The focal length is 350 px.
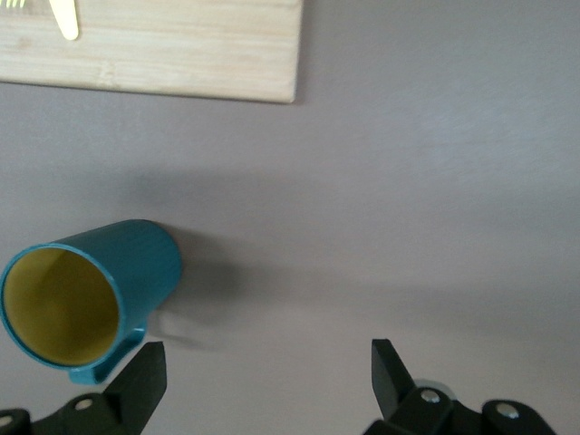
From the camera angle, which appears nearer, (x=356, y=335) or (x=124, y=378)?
(x=124, y=378)

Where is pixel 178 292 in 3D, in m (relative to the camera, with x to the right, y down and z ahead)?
(-0.098, 0.063, 0.300)

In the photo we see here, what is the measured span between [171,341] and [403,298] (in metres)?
0.204

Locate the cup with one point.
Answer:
(90,289)

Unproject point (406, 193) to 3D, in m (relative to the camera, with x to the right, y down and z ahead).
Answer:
(0.088, -0.020, 0.270)

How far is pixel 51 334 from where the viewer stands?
9.17 inches

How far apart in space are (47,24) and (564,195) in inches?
15.67

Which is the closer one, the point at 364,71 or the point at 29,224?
the point at 364,71

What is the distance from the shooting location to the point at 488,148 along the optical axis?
0.850ft

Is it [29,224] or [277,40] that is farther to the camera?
[29,224]

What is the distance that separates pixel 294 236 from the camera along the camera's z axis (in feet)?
0.932

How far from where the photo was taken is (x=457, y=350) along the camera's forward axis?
290mm

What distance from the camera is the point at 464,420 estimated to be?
0.100m

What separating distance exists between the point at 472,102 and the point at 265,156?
0.158 meters

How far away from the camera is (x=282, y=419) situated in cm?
31.6

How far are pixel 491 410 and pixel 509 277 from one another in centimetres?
21.5

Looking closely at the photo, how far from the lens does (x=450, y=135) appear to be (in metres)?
0.260

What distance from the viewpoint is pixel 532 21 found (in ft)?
0.793
